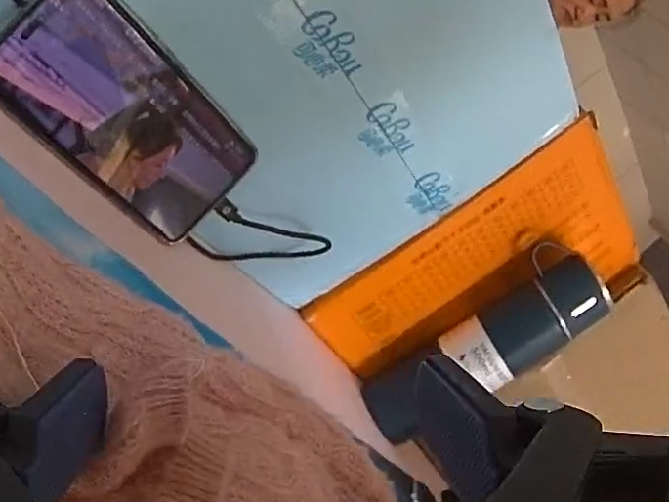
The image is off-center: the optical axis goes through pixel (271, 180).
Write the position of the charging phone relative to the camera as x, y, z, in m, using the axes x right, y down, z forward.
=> (-0.090, -0.059, 0.333)
